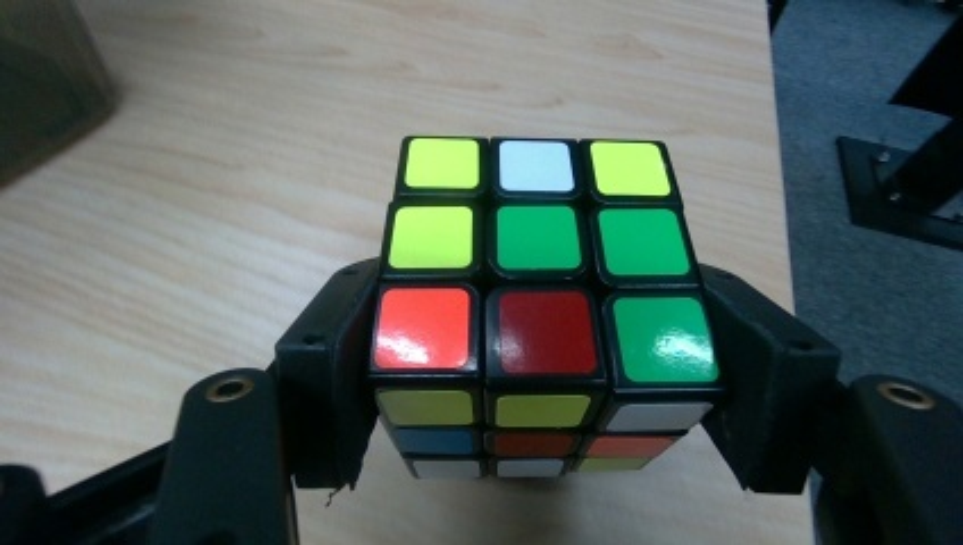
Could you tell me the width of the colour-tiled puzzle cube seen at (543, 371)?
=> Around 49 mm across.
